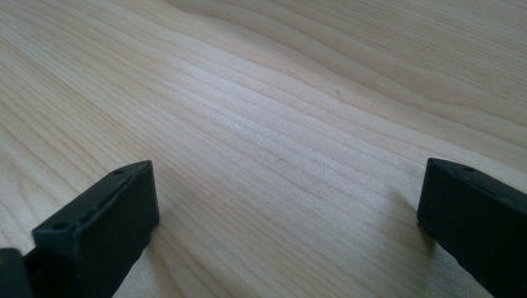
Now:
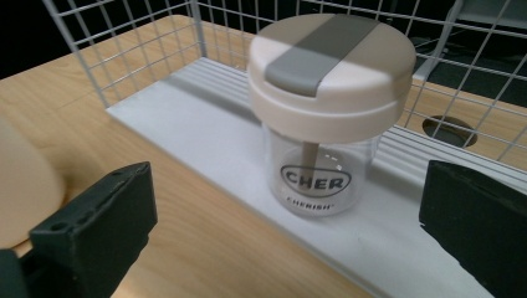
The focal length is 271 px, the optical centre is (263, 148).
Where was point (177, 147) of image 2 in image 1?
out of view
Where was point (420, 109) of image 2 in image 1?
out of view
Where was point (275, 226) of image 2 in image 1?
out of view
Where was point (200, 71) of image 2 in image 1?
out of view
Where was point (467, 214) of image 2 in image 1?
on the gripper
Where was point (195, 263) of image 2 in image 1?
out of view
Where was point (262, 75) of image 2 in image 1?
out of view
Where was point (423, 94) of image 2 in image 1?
out of view
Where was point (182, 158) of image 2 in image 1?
out of view
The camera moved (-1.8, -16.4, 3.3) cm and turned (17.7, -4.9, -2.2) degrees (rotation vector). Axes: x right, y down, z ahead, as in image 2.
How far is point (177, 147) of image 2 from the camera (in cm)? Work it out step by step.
Same point in image 1: out of view, so can't triangulate
Depth by eye: about 25.7 cm
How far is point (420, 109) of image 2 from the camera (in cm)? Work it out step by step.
Same point in image 1: out of view, so can't triangulate
Depth by eye: about 30.0 cm
